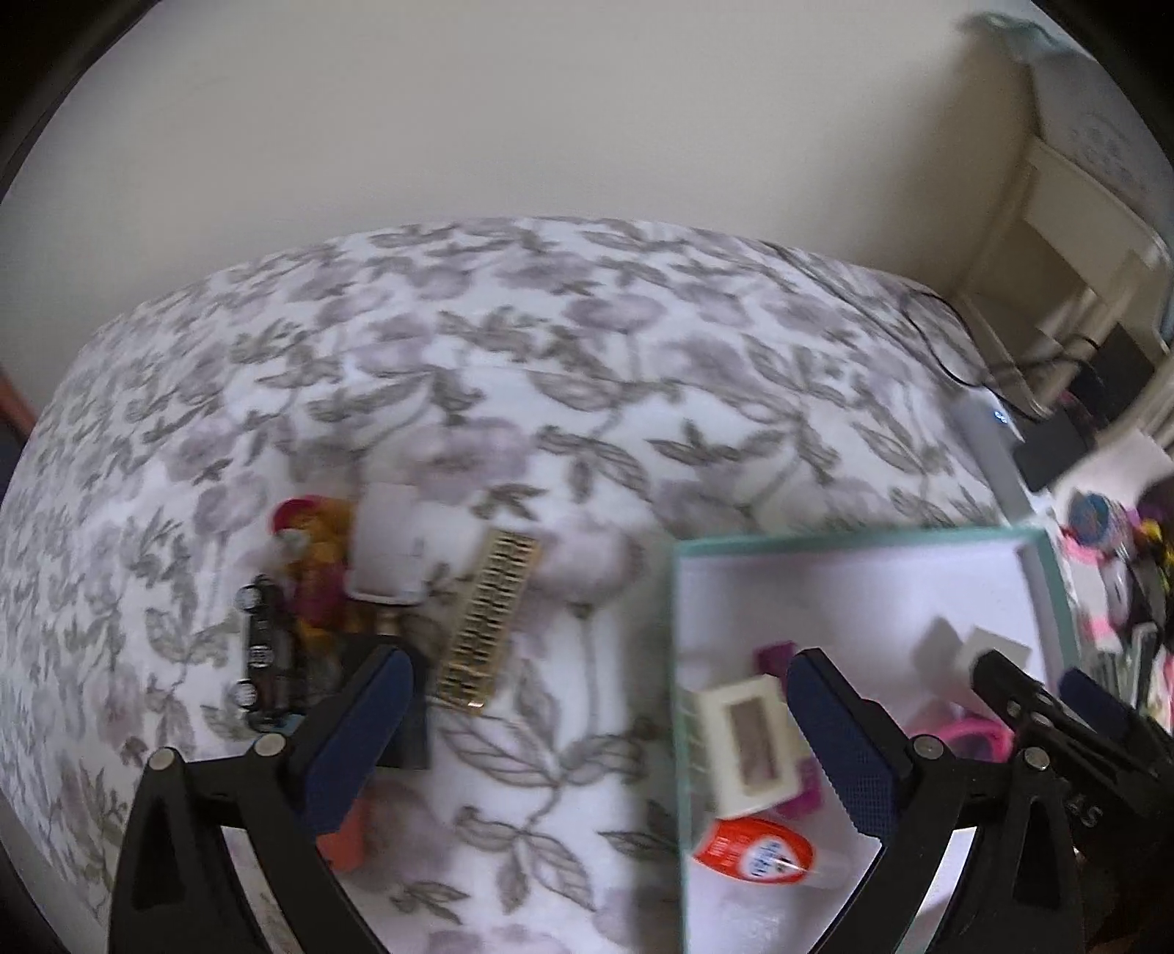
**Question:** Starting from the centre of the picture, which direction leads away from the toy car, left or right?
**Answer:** Right

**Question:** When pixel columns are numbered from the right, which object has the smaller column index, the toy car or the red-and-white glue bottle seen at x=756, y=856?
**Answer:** The red-and-white glue bottle

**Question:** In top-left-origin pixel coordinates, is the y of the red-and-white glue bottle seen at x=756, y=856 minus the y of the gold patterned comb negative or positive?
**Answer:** Positive

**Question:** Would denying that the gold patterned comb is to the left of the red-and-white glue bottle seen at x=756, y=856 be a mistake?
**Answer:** Yes

